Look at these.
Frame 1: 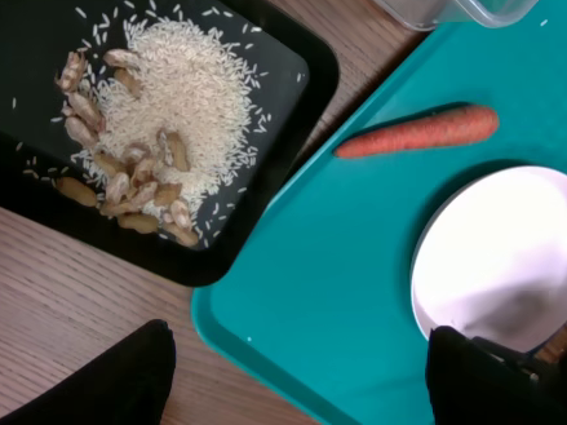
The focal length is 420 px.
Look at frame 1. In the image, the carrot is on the right.
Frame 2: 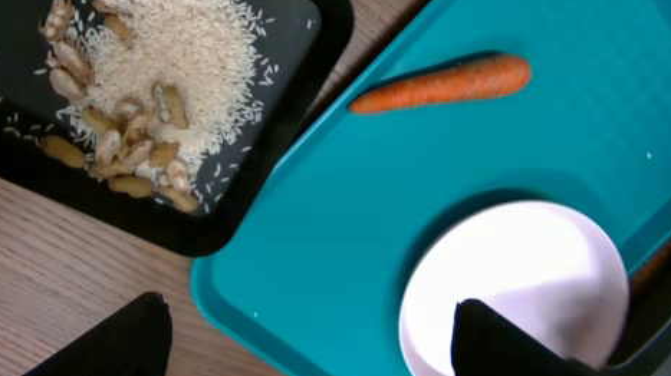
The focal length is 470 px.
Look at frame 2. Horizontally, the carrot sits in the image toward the right.
